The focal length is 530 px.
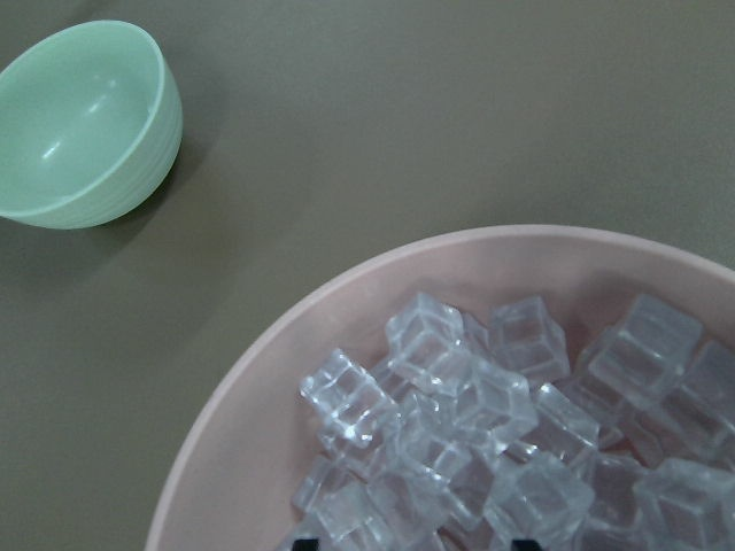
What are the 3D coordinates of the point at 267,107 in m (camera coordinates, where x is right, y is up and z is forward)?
(-0.065, 0.106, 0.337)

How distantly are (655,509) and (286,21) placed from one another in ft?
1.146

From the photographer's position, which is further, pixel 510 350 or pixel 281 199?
pixel 281 199

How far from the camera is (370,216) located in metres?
0.286

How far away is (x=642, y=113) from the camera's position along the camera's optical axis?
0.270 meters

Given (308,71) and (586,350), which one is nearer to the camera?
(586,350)

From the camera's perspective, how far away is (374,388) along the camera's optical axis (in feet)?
0.597

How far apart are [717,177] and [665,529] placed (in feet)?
0.567

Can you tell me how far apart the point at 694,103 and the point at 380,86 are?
6.59 inches

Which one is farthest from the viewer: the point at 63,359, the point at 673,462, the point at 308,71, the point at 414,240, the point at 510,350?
the point at 308,71

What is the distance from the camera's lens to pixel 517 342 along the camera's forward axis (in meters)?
0.177

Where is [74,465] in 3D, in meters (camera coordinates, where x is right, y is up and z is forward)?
(-0.152, -0.099, 0.274)

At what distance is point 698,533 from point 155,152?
0.286 m

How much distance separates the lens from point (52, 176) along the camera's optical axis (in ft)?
1.120

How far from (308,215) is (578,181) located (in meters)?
0.142

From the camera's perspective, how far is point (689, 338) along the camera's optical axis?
0.149m

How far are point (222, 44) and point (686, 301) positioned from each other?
1.114 feet

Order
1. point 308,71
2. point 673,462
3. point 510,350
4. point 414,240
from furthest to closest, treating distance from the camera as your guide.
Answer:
point 308,71
point 414,240
point 510,350
point 673,462

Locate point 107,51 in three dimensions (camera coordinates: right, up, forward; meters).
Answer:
(-0.165, 0.141, 0.334)

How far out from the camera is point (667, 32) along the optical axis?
28.4 cm

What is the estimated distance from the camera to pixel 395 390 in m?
0.181

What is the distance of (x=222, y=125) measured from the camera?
13.40 inches
